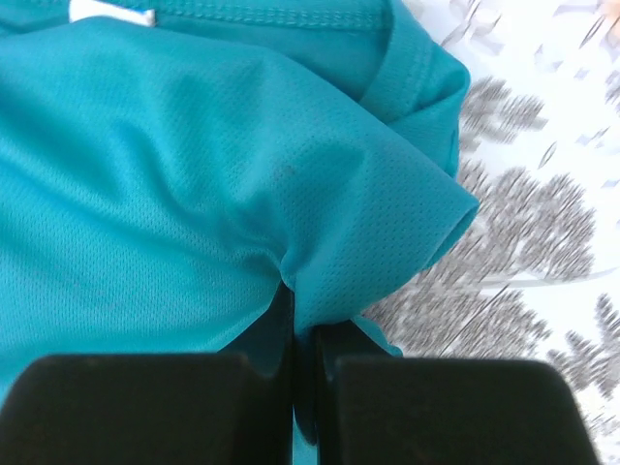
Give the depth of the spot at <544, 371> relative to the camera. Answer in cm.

Roughly 3.3 centimeters from the viewpoint.

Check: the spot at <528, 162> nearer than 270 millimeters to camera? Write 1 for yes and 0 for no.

1

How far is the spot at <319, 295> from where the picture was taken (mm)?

Estimated at 96 millimeters.

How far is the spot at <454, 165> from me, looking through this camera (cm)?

Around 13.2 centimeters.

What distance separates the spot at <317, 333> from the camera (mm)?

That's 91 millimeters.

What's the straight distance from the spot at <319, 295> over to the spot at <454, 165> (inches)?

Estimated: 2.8 inches.

